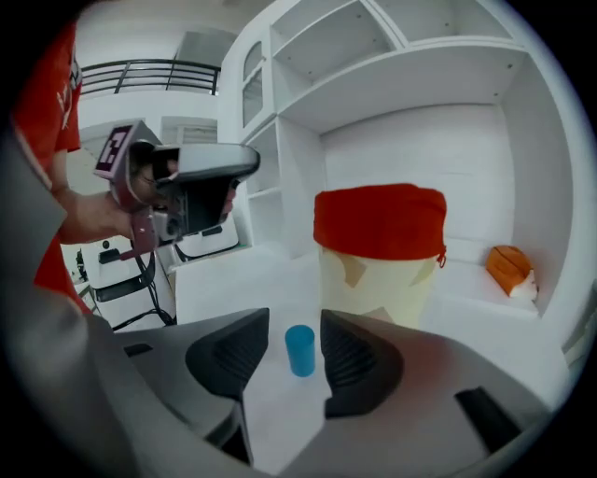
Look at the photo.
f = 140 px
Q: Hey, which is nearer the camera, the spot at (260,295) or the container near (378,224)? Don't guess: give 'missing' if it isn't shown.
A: The container near (378,224)
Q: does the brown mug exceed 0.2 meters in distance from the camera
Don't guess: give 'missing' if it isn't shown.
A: missing
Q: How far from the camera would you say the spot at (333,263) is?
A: 0.160 meters
